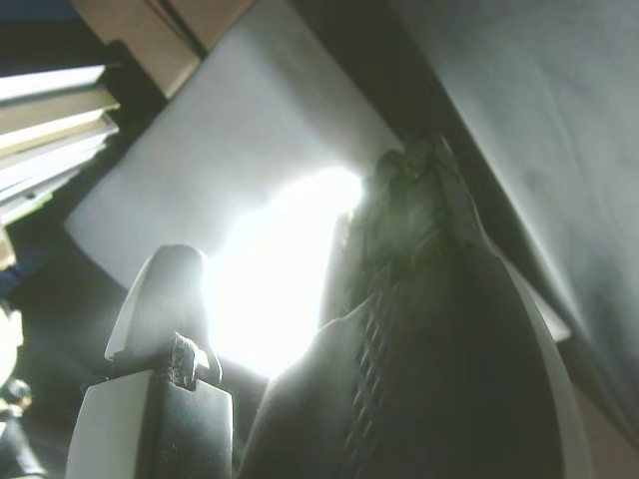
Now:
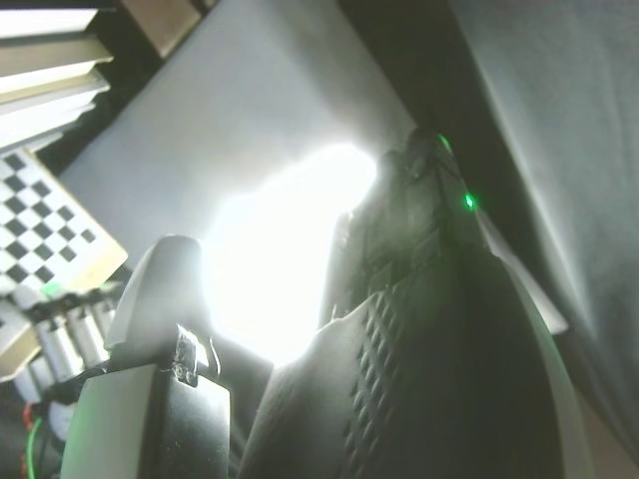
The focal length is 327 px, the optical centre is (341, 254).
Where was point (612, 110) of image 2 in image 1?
[560, 122]
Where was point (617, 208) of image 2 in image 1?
[582, 209]
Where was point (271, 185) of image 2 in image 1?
[268, 208]
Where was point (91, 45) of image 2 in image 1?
[100, 95]
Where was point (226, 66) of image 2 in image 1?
[222, 104]
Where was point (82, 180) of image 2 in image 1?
[94, 214]
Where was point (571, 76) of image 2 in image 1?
[521, 95]
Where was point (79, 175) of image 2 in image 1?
[91, 210]
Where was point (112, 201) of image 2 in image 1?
[122, 232]
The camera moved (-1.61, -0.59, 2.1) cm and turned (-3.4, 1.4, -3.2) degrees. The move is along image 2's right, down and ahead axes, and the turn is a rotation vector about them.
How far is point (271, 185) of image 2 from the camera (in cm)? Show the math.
In image 1: (268, 208)
Lens distortion: small
Without the rotation = (268, 208) rotated by (3.4, -1.4, 3.2) degrees = (262, 183)
Disparity in x = 262 - 271 = -9 px, too small to triangulate
Estimated depth ≈ 42.4 cm
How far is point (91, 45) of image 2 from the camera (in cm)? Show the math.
In image 1: (100, 95)
Lens distortion: small
Without the rotation = (100, 95) rotated by (3.4, -1.4, 3.2) degrees = (89, 53)
Disparity in y = 53 - 45 = 8 px, too small to triangulate
Estimated depth ≈ 24.9 cm
